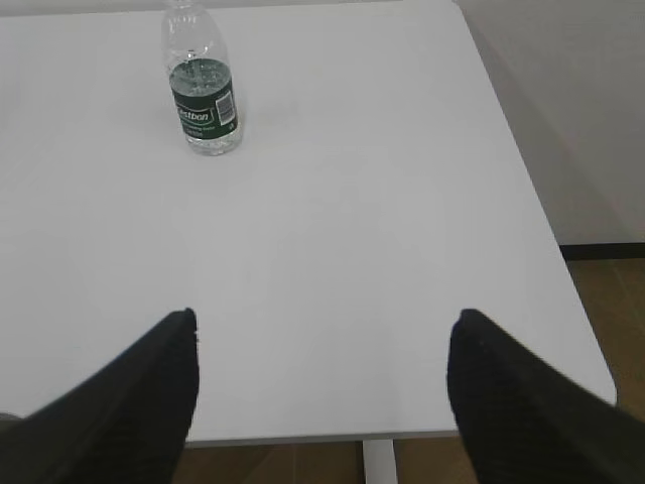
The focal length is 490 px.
What horizontal-and-vertical displacement aligns the gripper with the bottle at [198, 70] (cm)?
10.3 cm left and 1.4 cm up
find the forward offset of the bottle at [198, 70] from the fingertips along the gripper's pointing direction
[cm]
37.0 cm
